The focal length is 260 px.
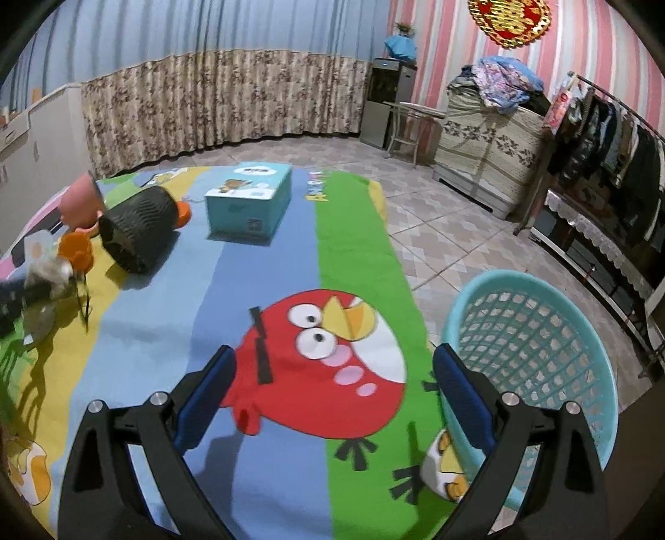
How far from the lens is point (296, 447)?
0.386 feet

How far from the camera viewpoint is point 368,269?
0.24 metres

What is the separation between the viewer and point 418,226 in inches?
50.92

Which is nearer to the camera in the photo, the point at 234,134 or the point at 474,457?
the point at 474,457

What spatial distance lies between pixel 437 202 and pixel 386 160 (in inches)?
31.18

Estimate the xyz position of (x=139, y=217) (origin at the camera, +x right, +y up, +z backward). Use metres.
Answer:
(-0.172, 0.049, -0.177)

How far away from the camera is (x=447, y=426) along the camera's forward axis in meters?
0.13

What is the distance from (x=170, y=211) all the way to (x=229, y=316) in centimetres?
13.2

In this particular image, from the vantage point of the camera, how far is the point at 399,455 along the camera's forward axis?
0.387 ft

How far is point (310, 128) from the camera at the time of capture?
2.41 m

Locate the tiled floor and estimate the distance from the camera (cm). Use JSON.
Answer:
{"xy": [449, 233], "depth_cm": 129.5}

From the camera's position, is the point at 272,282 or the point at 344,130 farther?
the point at 344,130

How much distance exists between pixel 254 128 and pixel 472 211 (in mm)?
2040

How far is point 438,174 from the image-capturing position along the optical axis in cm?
189.6

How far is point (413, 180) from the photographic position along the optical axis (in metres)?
1.84

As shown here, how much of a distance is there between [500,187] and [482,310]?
5.703 feet

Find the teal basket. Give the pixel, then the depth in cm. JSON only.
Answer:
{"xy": [536, 332], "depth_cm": 24.7}

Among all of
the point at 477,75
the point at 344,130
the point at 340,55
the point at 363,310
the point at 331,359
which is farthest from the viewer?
the point at 344,130

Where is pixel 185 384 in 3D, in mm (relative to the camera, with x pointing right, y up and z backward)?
(-53, -40, -75)
